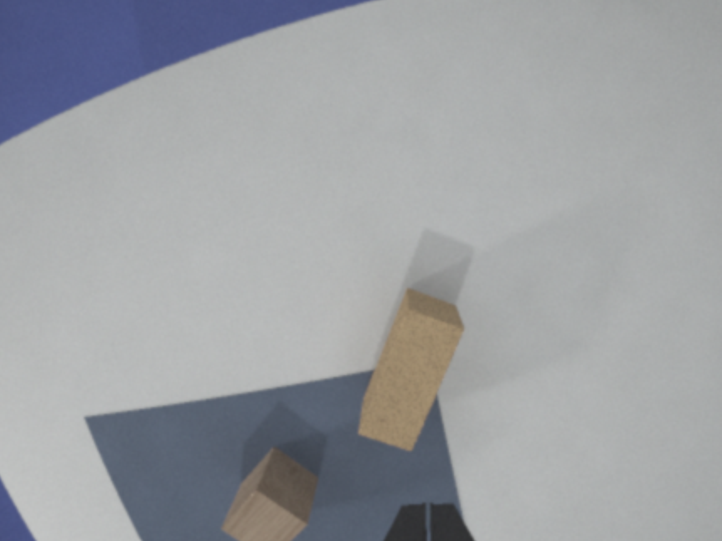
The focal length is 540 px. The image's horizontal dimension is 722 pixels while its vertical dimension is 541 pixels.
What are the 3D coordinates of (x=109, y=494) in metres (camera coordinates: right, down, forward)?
(-0.286, 0.246, 0.530)

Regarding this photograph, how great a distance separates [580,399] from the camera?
18.48 inches

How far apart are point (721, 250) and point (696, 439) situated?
0.202 metres

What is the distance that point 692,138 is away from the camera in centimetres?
41.3

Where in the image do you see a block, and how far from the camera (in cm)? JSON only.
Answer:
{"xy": [272, 504], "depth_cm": 42.7}

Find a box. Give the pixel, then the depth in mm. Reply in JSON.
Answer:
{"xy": [411, 369], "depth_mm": 402}

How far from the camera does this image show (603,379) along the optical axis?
46.4 cm

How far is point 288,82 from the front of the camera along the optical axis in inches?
17.03

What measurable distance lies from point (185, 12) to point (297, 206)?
100.6 cm

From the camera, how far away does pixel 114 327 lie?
0.488m

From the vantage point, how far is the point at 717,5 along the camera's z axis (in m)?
0.385

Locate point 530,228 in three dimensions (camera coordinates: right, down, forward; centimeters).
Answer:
(14.2, -3.6, 44.2)

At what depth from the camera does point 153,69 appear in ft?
3.995

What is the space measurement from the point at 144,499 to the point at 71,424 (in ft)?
0.371

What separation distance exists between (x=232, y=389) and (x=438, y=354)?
0.678ft

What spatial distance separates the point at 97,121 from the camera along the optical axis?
1.476 feet
